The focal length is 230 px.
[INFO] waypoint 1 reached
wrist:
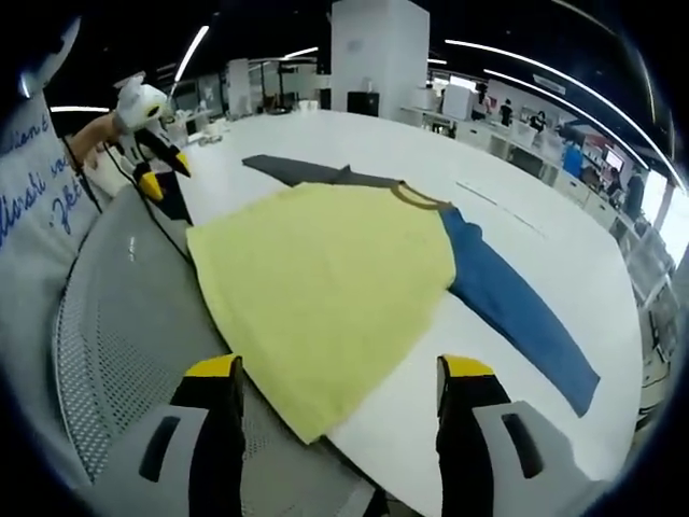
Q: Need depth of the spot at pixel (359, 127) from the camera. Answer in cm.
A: 94.2 cm
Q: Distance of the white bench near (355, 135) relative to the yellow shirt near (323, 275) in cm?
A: 75.5 cm
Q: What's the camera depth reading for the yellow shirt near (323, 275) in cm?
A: 28.2 cm
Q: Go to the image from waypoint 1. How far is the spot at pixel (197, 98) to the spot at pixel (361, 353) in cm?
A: 642.6 cm
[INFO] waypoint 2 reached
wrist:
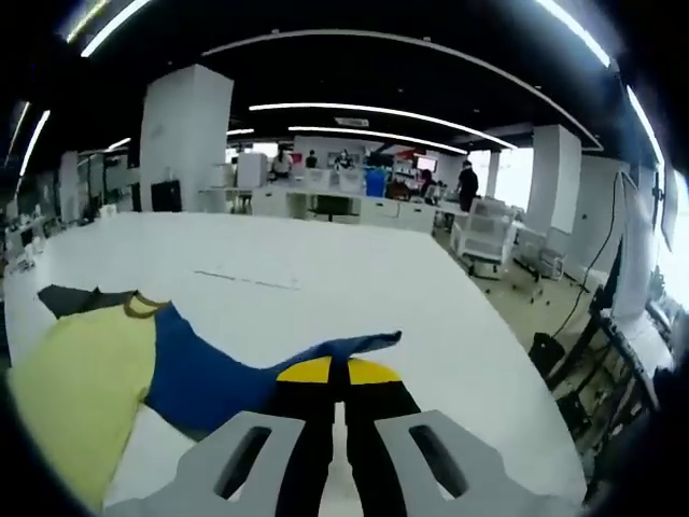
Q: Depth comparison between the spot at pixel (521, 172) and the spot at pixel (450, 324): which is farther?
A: the spot at pixel (521, 172)
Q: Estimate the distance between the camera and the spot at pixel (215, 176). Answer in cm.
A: 229.1 cm
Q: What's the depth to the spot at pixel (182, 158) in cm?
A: 212.1 cm
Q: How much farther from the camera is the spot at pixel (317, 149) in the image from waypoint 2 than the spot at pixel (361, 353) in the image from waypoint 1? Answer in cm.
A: 547.8 cm
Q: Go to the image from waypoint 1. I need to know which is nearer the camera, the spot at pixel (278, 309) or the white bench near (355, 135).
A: the spot at pixel (278, 309)
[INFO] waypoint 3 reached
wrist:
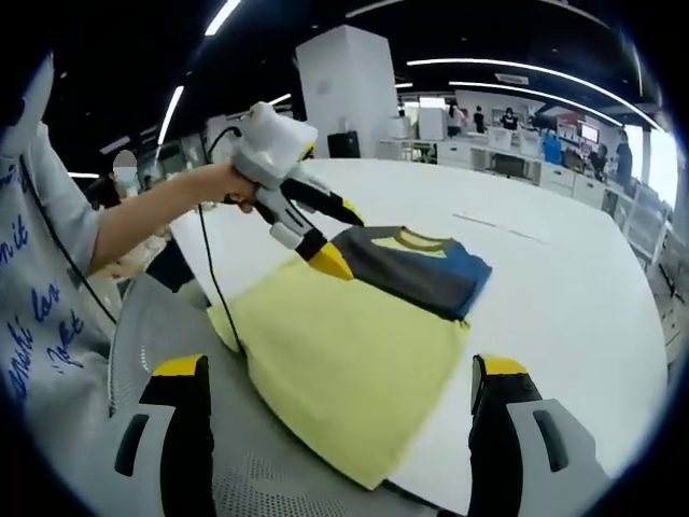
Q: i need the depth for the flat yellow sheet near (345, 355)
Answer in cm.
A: 26.9 cm
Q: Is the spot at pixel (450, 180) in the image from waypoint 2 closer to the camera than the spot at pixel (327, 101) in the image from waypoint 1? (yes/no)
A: no
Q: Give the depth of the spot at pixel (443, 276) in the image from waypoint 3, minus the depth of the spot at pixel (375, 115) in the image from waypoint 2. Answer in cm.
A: -455.6 cm
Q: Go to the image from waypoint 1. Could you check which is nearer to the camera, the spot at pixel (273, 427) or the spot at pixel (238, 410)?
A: the spot at pixel (238, 410)
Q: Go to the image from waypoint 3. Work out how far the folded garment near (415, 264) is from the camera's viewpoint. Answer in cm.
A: 39.4 cm
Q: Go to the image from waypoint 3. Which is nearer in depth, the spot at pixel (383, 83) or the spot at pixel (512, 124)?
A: the spot at pixel (383, 83)
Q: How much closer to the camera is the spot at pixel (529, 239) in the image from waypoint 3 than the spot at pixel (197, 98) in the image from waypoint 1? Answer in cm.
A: 330.7 cm
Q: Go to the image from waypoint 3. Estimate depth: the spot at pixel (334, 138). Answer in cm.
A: 263.9 cm
